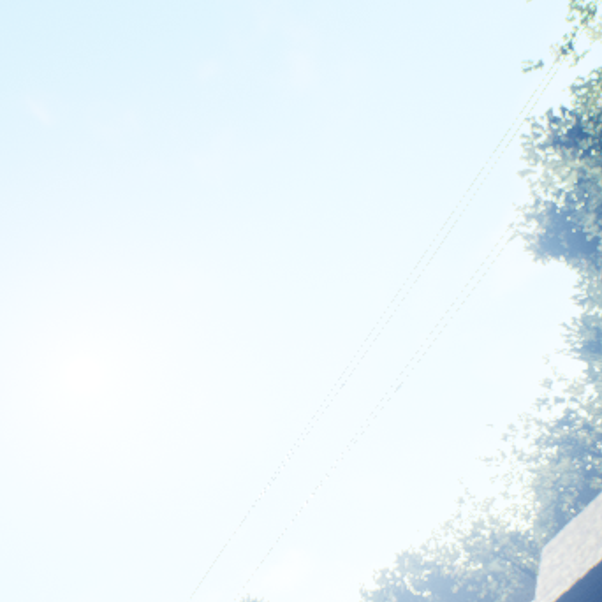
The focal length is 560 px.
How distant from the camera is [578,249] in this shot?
43.9 m

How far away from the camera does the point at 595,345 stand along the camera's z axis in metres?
39.0

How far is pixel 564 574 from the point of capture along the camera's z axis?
2306 cm

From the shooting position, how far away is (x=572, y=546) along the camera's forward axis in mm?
24790
